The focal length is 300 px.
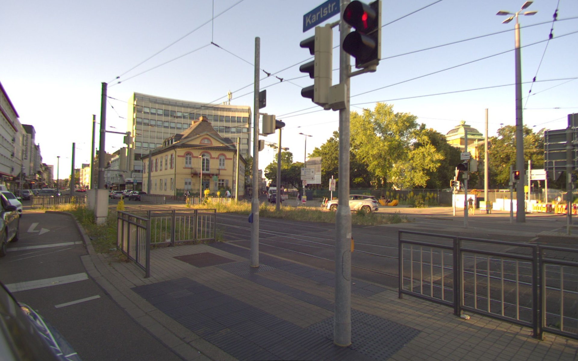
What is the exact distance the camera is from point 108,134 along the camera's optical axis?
1435 cm

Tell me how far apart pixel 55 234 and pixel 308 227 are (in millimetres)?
9719

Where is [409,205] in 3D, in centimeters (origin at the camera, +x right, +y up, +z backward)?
(1940, -392, -4667)

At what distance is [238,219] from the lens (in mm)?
17087

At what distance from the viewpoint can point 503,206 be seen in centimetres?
3767

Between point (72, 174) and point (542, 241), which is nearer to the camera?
point (542, 241)

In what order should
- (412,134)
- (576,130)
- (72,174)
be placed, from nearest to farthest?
(576,130) < (72,174) < (412,134)

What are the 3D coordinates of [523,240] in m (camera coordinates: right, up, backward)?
(8.54, -2.14, -10.74)

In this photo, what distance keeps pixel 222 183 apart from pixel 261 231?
42.0m

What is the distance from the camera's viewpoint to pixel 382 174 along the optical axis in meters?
65.3

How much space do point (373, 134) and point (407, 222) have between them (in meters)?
51.5

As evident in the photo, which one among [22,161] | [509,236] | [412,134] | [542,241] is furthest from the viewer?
[22,161]

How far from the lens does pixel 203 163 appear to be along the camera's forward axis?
57050 mm

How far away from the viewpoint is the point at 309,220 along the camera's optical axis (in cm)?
1652

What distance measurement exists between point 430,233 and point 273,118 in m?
9.10

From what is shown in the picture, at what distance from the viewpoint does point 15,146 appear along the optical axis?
2422 inches

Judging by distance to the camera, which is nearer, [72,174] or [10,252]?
[10,252]

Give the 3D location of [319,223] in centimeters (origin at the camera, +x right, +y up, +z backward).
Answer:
(181, -222, -1568)

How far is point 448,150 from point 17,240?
268ft

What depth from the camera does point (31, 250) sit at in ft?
24.6

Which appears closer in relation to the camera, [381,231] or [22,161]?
[381,231]

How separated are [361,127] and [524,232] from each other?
2032 inches

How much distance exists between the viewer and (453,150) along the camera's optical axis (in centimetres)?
7880
